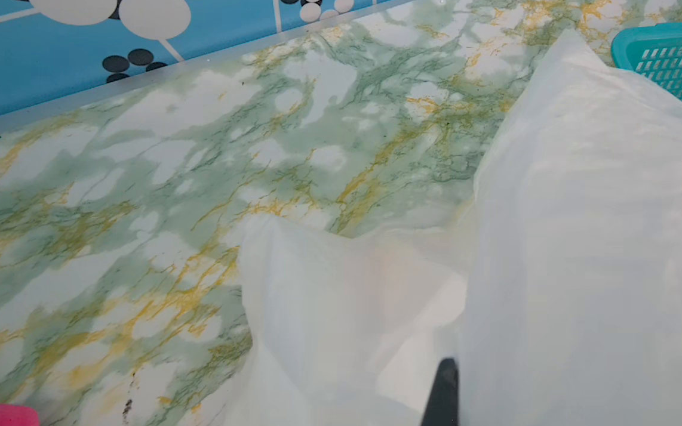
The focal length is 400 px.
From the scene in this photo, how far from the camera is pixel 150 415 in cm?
33.9

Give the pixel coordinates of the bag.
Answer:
(634, 281)

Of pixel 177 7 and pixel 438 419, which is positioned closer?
pixel 438 419

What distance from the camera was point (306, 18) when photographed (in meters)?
0.476

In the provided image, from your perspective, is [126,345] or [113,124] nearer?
[126,345]

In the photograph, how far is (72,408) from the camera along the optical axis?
0.346 meters

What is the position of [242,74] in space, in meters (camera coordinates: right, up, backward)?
(-0.094, 0.133, -0.435)

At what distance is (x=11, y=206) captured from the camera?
0.405m

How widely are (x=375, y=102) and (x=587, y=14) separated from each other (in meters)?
0.304

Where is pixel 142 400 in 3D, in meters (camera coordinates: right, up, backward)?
(-0.124, -0.114, -0.343)

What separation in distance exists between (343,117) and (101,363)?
0.814 feet

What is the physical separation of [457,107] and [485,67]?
64mm

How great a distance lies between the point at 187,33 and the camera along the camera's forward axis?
0.449m

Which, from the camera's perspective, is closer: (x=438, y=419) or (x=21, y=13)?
(x=438, y=419)

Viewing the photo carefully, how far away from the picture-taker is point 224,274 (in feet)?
1.203

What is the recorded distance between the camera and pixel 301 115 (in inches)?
16.25

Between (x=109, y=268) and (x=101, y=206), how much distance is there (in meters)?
0.052

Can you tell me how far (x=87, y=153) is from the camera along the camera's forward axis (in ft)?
1.369
